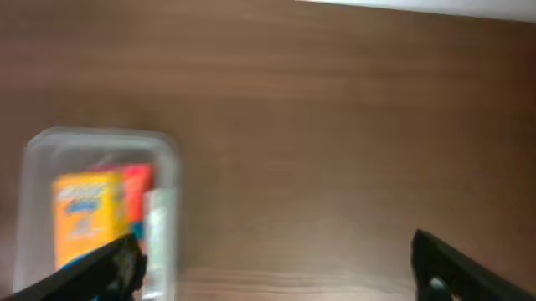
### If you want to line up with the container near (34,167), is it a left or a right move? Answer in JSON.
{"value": "left"}

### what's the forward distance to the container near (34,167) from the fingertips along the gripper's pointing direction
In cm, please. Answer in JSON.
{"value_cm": 16.6}

